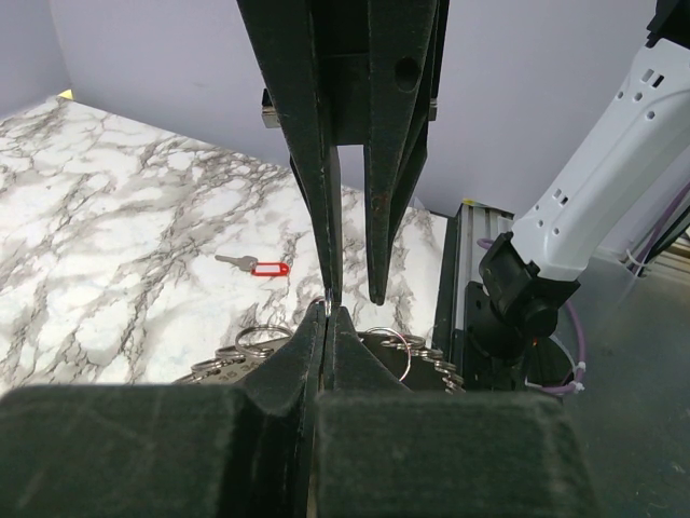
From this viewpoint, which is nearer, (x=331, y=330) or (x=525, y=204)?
(x=331, y=330)

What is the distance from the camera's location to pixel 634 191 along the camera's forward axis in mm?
333

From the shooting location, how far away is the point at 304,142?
0.141 metres

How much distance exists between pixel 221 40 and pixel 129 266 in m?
0.393

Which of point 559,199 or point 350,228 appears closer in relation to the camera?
point 559,199

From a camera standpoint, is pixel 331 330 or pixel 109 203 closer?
pixel 331 330

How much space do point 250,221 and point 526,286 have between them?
370mm

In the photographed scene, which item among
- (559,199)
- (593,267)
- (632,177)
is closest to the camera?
(632,177)

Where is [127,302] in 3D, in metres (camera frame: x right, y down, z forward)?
(-0.237, 0.041, 0.452)

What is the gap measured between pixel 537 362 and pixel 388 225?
43.5 cm

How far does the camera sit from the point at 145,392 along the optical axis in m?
0.034

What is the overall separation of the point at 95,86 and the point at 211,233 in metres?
0.446

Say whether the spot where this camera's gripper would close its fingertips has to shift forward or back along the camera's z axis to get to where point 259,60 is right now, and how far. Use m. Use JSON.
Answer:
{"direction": "back", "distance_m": 0.019}

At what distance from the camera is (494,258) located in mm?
433

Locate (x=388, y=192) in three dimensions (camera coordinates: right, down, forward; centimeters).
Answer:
(1.4, -2.5, 14.5)

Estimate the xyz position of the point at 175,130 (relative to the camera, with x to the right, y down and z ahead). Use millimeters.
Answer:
(-319, -248, 776)

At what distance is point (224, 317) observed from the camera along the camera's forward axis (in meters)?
0.463

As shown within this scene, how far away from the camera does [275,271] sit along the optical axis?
528mm

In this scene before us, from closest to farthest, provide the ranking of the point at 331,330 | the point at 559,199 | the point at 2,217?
the point at 331,330, the point at 559,199, the point at 2,217

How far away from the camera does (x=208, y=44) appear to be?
0.662 metres

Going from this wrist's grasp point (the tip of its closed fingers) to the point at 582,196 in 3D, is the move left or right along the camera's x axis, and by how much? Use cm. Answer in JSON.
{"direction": "right", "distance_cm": 20.0}

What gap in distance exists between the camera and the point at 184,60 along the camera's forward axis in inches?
27.11

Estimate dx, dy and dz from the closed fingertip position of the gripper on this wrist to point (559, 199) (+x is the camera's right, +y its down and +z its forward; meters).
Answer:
(0.190, -0.075, 0.216)

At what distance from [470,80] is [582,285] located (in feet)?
1.139

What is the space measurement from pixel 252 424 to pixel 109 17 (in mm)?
841

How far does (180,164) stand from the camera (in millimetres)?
656

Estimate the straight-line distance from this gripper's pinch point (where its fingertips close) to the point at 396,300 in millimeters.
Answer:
395
